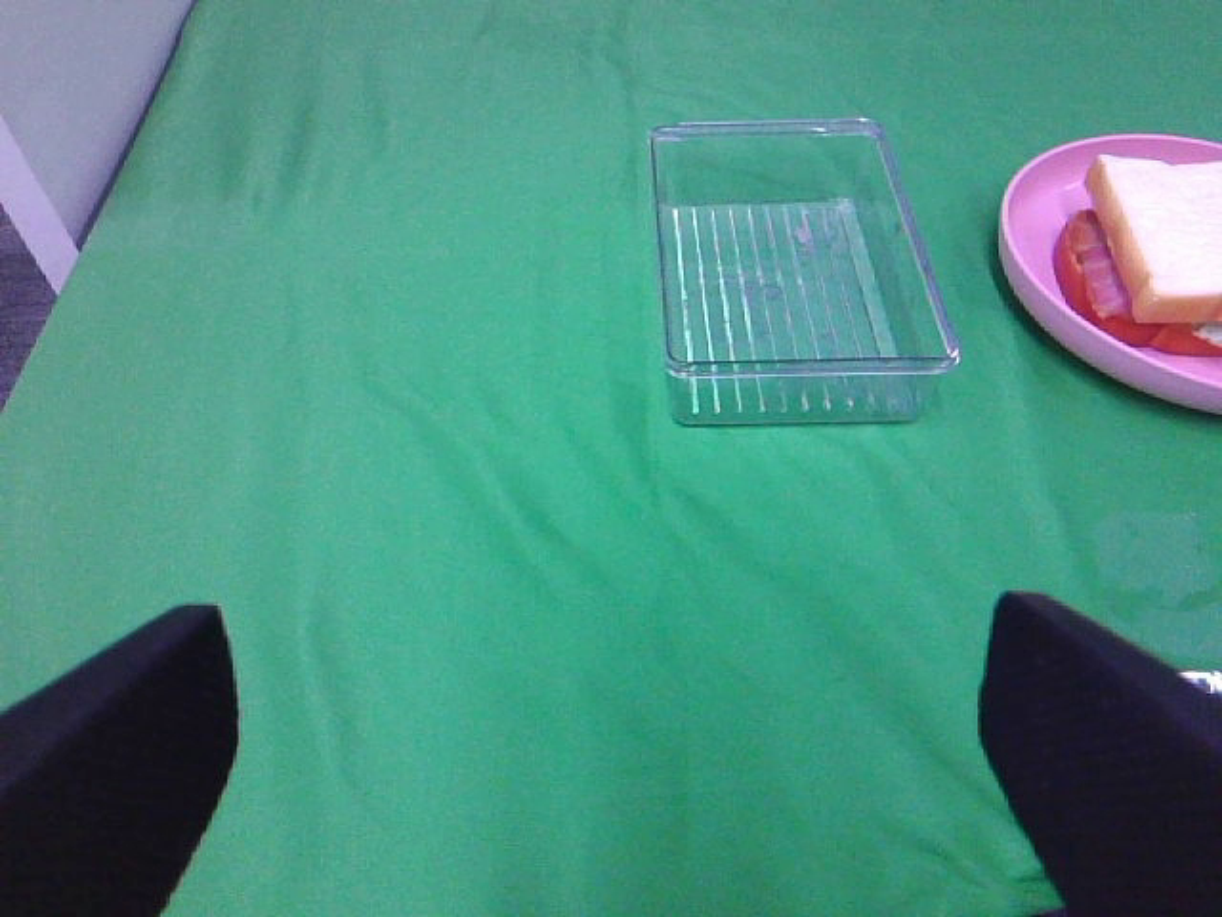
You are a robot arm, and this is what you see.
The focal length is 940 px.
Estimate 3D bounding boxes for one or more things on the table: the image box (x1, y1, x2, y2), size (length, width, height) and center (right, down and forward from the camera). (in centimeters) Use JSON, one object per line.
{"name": "clear plastic container", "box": [651, 118, 959, 424], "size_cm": [19.5, 13.0, 4.6], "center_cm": [9.2, -10.4, 50.0]}

